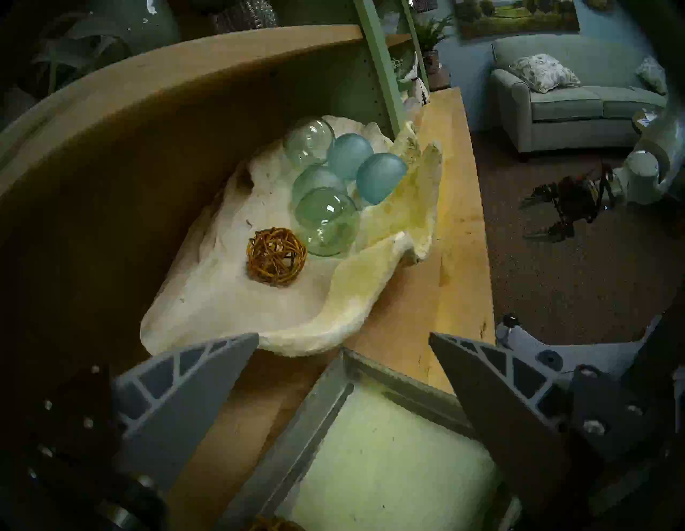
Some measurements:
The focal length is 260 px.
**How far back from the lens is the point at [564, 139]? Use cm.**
163.9 cm.

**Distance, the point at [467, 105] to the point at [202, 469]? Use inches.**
126.0 in.

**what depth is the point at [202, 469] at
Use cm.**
28.1 cm.

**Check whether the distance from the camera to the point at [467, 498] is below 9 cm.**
Nope.

